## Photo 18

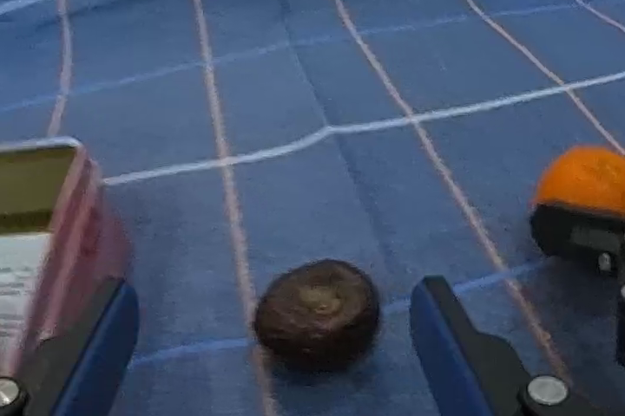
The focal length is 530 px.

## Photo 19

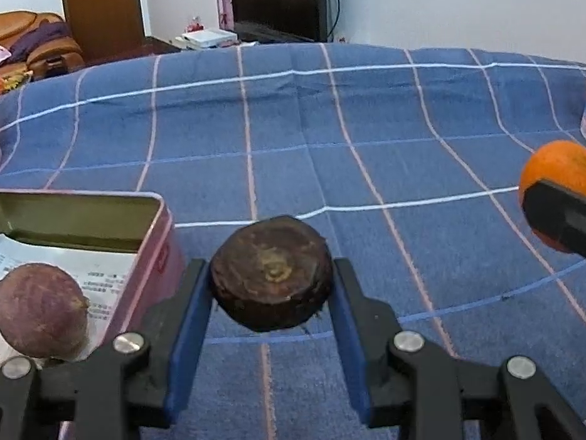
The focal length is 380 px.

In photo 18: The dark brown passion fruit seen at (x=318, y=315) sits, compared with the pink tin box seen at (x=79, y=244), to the right in the photo.
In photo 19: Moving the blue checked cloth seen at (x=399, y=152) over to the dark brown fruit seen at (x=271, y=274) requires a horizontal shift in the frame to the left.
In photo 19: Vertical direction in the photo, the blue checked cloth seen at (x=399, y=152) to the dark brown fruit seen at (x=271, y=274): down.
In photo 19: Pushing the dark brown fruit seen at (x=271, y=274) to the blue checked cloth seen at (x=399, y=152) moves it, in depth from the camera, farther
